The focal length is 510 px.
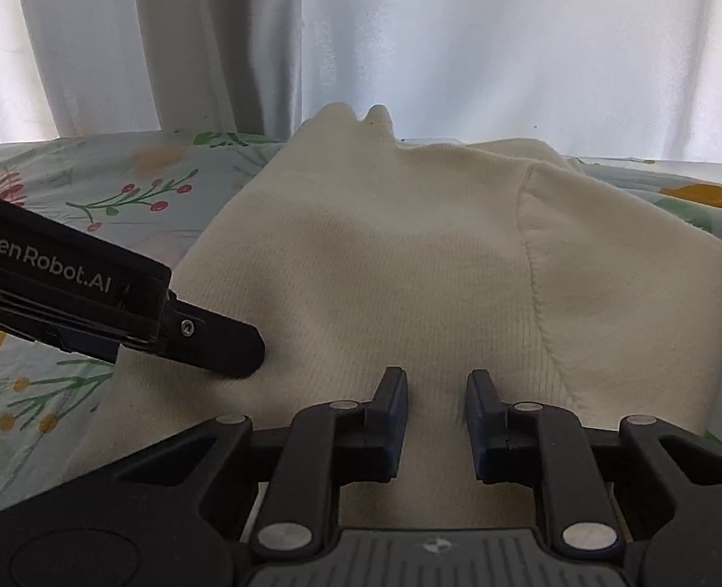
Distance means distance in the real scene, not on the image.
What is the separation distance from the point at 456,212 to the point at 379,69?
0.822ft

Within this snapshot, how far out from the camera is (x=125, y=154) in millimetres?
415

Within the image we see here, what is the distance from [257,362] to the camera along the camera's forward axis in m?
0.162

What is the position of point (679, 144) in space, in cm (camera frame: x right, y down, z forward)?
(26.9, -12.6, 36.8)

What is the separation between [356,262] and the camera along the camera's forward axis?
0.619 ft

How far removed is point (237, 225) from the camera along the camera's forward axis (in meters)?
0.222

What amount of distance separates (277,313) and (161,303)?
42 mm

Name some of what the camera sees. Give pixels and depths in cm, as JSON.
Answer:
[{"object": "cream garment", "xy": [404, 266], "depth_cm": 18.2}]

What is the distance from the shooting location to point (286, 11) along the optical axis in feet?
1.264

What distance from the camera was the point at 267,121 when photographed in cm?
45.8

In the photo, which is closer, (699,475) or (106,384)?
(699,475)

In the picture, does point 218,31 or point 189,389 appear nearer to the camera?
point 189,389

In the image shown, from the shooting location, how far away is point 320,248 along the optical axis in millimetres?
200

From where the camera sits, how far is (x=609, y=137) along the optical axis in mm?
389

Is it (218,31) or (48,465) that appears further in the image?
(218,31)

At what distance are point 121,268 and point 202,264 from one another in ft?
0.209

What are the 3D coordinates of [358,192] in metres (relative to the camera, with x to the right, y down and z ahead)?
(-0.001, -0.046, 0.234)

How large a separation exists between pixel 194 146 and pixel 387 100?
6.75 inches
